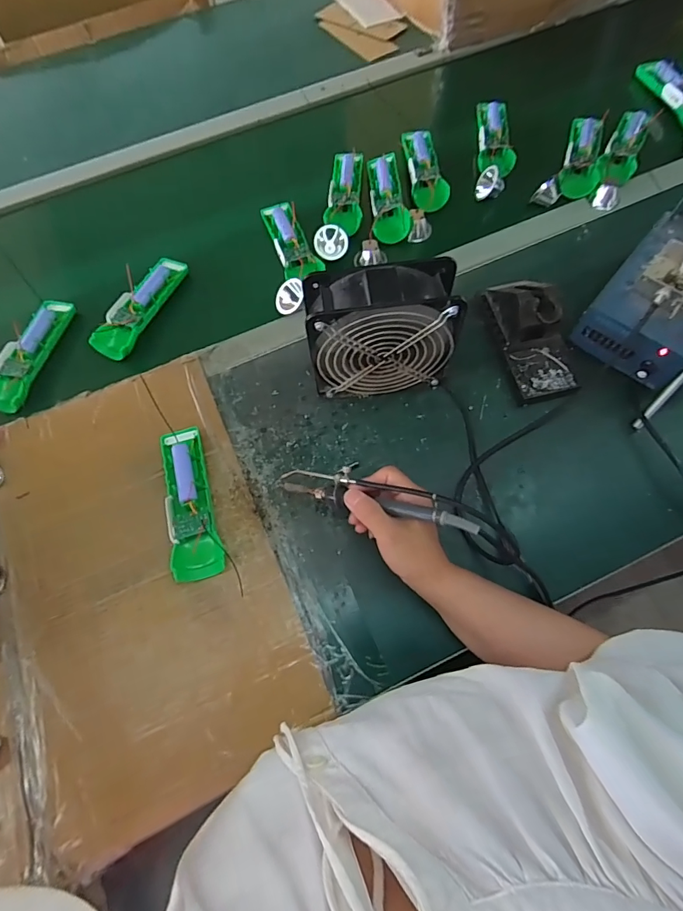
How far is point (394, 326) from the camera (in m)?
0.45
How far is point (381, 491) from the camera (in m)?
0.41
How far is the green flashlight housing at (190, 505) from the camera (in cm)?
47.4
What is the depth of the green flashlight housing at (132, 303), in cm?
58.8
